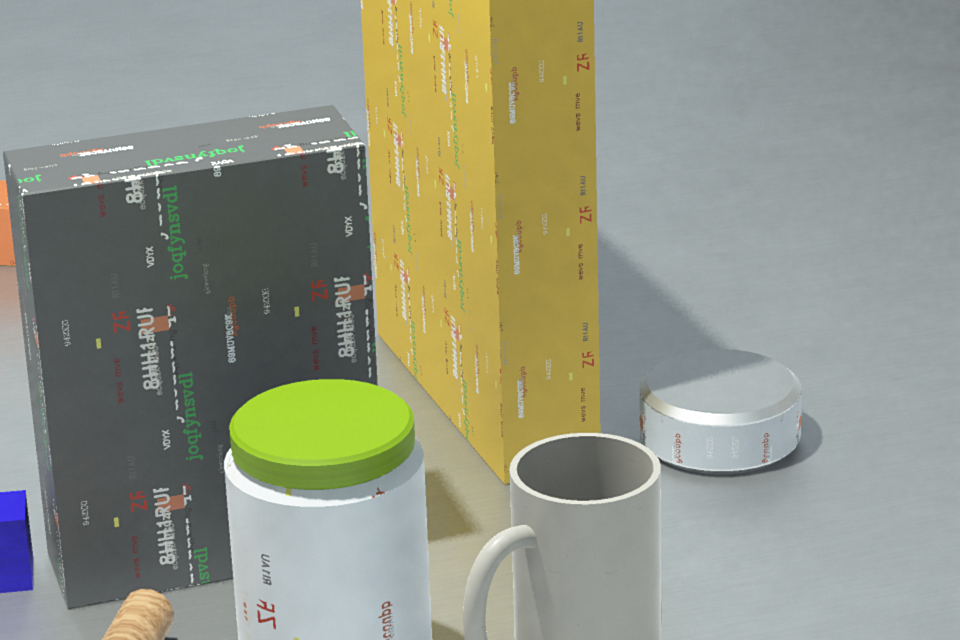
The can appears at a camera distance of 1.4 meters.
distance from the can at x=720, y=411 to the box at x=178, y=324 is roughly 0.3 meters
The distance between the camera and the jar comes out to 1.2 meters.
